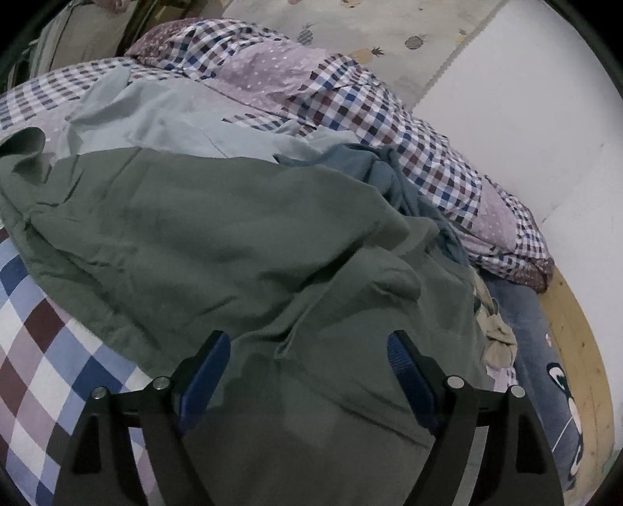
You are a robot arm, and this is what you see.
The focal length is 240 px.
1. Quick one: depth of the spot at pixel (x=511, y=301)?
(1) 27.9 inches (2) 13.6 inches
1
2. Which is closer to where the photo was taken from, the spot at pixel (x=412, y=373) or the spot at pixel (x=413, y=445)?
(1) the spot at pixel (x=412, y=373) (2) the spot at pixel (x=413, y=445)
1
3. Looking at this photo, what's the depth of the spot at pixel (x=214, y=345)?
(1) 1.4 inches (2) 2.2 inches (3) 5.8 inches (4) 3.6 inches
4
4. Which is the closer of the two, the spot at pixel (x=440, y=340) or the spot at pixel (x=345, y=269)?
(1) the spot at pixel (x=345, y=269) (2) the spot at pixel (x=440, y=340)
1
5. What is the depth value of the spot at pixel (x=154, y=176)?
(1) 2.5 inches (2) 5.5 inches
2
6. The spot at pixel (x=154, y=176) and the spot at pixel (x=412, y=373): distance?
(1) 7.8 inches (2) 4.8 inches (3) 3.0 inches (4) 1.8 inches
1
